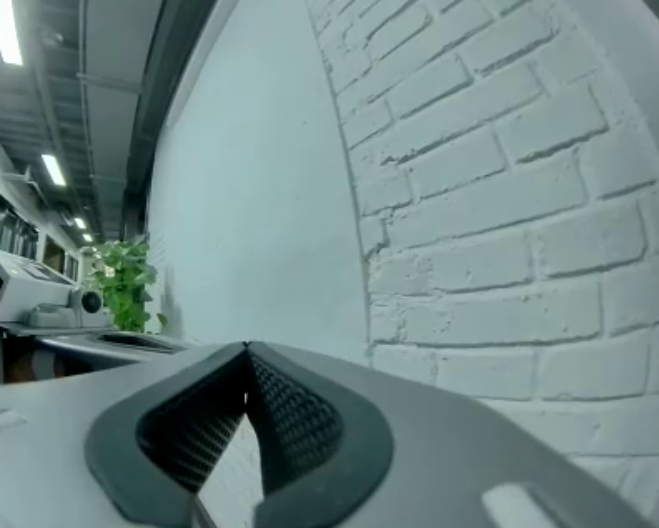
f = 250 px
The surface at (x=157, y=49) vs the surface at (x=302, y=152), which is nearer the lens?
A) the surface at (x=157, y=49)
B) the surface at (x=302, y=152)
Answer: B
Kindly provide the distance between the surface at (x=451, y=177) and the surface at (x=205, y=47).
A) 150.4 cm
B) 72.5 cm
Answer: A
Can you measure the surface at (x=157, y=49) to the surface at (x=133, y=202)?
A) 1242.8 cm
B) 2496.3 cm
C) 308.1 cm
D) 618.8 cm
Answer: C
Is the surface at (x=133, y=202) more in the foreground than the surface at (x=272, y=147)?
A) No
B) Yes
Answer: A
Along the viewing direction, how far away is the surface at (x=205, y=47)?
A) 64.2 cm
B) 42.4 cm
C) 97.1 cm
Answer: C
In three-dimensional space, how far apart are the surface at (x=272, y=147) and the surface at (x=302, y=152)?
A) 12.7 cm
B) 27.9 cm
C) 5.8 cm
D) 2.6 cm
Answer: A
whether the surface at (x=451, y=177) is farther from the viewer than the surface at (x=107, y=187)
A) Yes
B) No
Answer: B
